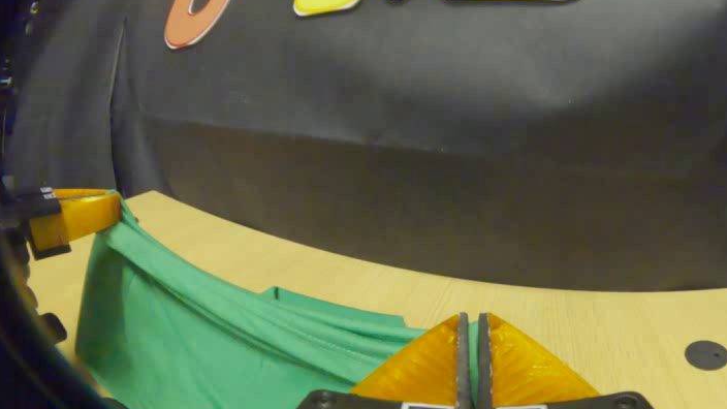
Find the depth of the spot at pixel (x=493, y=19). I need it in cm.
roughly 23.6 centimeters

Of the spot at pixel (x=718, y=65) and the spot at pixel (x=718, y=180), which has the smaller depth?
the spot at pixel (x=718, y=65)

closer one? the spot at pixel (x=372, y=388) / the spot at pixel (x=565, y=82)
the spot at pixel (x=372, y=388)

The spot at pixel (x=565, y=82) is how far from the spot at pixel (x=493, y=19) (cm)?
roughly 9.5 centimeters

